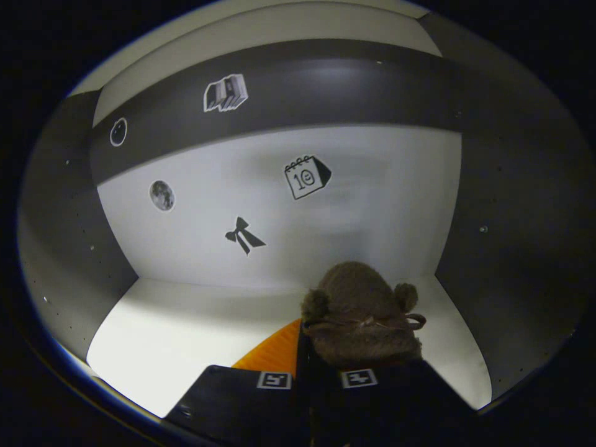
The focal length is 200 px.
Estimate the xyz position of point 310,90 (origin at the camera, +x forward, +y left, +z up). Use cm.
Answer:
(13.3, -0.8, 13.1)

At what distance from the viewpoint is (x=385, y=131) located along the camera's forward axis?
14.4 cm

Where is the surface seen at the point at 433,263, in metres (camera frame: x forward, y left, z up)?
(0.207, -0.174, -0.058)

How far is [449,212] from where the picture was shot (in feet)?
0.56

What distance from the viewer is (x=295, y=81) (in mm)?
130

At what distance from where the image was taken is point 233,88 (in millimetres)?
134

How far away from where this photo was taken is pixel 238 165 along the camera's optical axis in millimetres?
171

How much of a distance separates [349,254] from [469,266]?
138 millimetres

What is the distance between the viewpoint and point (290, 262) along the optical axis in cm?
22.0

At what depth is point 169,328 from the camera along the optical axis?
0.575ft

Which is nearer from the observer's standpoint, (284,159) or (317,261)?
(284,159)

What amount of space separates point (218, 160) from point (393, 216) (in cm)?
18.4

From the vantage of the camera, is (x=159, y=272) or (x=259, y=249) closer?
(x=259, y=249)

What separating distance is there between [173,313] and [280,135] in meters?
0.28

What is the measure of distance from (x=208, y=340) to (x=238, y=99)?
0.915ft

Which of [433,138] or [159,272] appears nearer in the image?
[433,138]

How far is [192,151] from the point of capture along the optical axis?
0.17 metres

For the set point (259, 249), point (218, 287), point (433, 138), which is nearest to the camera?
point (433, 138)

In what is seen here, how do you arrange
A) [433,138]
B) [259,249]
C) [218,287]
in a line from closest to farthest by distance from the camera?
[433,138]
[259,249]
[218,287]

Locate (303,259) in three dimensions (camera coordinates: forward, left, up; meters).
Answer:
(0.216, -0.006, -0.045)

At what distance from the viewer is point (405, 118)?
0.444 feet

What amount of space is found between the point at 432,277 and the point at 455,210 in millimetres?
110

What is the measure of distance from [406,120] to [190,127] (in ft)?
0.68
